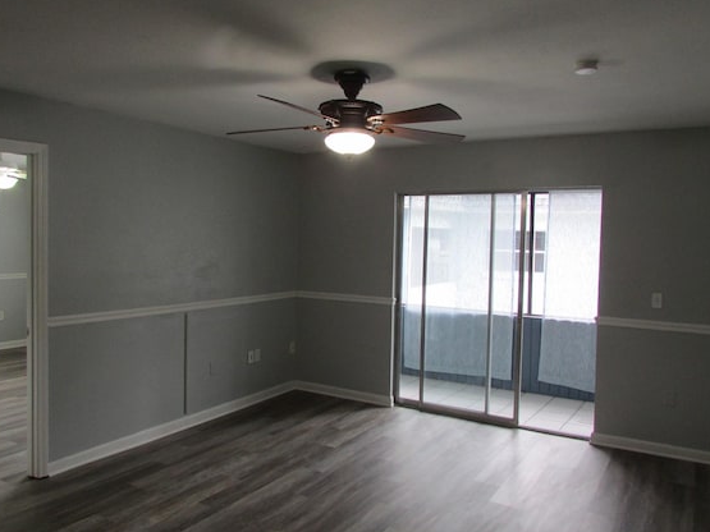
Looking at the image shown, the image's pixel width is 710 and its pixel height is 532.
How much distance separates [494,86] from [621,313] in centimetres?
226

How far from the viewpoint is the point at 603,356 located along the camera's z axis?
4405mm

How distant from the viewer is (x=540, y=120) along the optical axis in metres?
3.94

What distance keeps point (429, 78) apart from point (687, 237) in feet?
8.08

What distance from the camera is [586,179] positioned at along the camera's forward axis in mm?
4425

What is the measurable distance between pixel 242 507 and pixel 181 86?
2.44m

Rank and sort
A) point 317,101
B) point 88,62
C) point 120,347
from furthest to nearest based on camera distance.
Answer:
1. point 120,347
2. point 317,101
3. point 88,62

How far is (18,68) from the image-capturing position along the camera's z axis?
9.46 ft

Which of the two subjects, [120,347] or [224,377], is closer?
[120,347]

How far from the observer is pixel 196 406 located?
4.72 m

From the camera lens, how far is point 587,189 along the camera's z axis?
4.63 metres

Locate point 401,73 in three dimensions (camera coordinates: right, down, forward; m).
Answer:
(0.23, -0.98, 2.84)

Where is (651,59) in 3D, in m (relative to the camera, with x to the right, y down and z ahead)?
(1.35, -0.94, 2.55)

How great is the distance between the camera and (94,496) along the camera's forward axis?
11.1 feet

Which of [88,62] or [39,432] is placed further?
[39,432]

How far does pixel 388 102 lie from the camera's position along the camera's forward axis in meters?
3.46

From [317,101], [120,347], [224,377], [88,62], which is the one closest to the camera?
[88,62]

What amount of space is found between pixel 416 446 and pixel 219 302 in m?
2.05

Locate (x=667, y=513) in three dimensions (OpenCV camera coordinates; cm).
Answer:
(182, 145, 332)

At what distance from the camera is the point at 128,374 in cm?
415

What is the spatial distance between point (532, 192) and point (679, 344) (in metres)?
1.65

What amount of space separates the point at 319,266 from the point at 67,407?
2.65 m
